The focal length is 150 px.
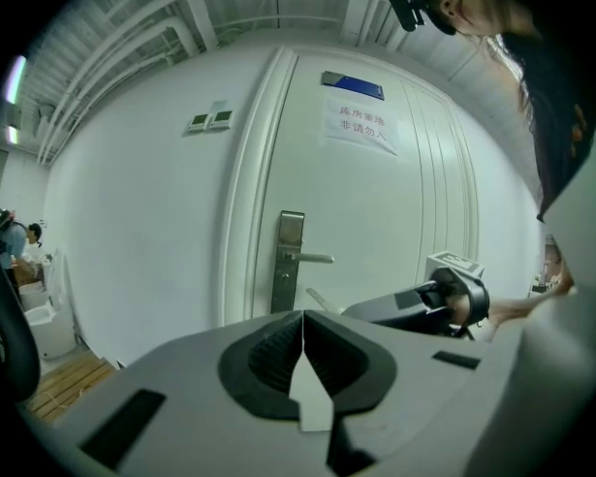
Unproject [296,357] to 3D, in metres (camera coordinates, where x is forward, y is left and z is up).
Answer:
(0.093, 0.002, -0.090)

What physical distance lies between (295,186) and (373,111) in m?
0.449

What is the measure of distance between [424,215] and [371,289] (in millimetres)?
328

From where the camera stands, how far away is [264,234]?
418mm

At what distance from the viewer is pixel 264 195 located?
0.422 metres

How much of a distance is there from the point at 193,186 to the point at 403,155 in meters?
0.741

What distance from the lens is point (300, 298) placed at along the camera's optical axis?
0.417 m

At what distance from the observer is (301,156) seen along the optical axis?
420mm

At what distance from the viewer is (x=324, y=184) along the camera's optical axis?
41.9 centimetres

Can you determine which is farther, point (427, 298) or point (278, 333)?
point (427, 298)

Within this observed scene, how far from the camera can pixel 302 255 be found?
1.158 feet

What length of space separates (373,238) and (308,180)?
26.5cm

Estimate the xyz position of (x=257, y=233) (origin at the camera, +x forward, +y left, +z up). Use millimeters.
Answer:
(419, 119, 16)

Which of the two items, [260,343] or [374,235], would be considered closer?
[260,343]

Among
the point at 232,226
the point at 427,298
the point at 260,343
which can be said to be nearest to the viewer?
the point at 260,343

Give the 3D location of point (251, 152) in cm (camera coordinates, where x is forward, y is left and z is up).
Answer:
(40.5, 14.4, 26.5)

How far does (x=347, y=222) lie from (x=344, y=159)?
20.3cm

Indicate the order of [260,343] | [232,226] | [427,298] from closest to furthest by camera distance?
1. [260,343]
2. [427,298]
3. [232,226]

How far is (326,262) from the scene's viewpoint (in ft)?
1.160

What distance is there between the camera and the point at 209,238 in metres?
0.411

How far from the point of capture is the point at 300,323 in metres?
0.097

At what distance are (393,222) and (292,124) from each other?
1.534 ft

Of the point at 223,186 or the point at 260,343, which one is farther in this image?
the point at 223,186
